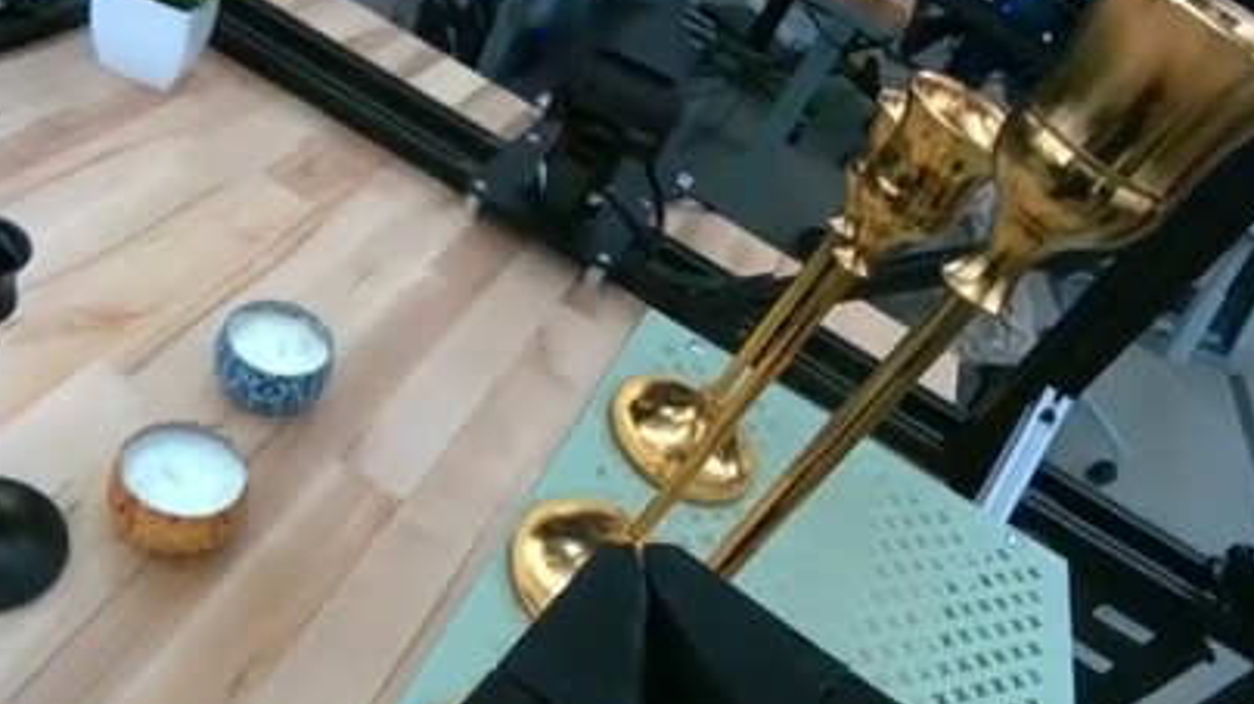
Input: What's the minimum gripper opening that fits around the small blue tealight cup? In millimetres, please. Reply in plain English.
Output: Something like 65 mm.
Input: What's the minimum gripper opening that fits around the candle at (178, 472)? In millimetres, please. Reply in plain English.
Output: Something like 57 mm.
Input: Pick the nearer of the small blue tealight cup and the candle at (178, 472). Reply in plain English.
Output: The candle is the nearer one.
